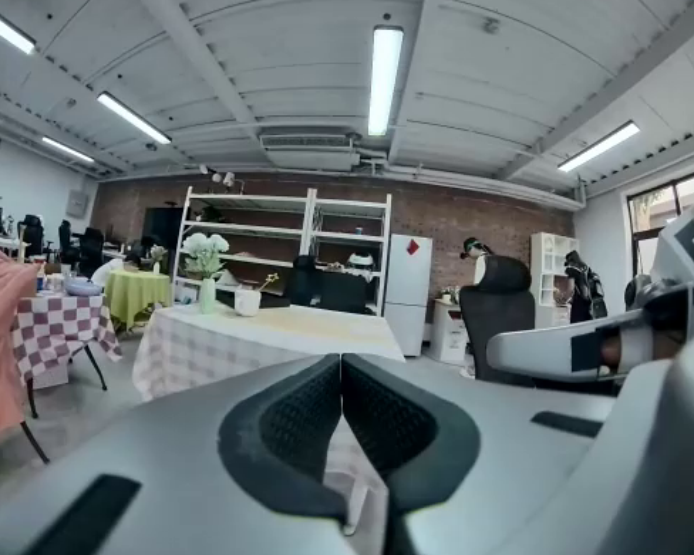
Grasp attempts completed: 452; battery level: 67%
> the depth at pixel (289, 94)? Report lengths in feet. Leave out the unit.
6.0
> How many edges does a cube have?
A cube has 12 edges.
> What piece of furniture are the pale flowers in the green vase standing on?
A table with a checked cloth
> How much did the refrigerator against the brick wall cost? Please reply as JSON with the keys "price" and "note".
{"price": null, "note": "The photo doesn't show what the refrigerator cost."}
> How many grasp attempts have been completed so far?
452 grasp attempts
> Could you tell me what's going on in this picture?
A gripper is in the foreground of a large room with cloth-covered tables, metal shelves, office chairs, a refrigerator and a couple of people in the background.
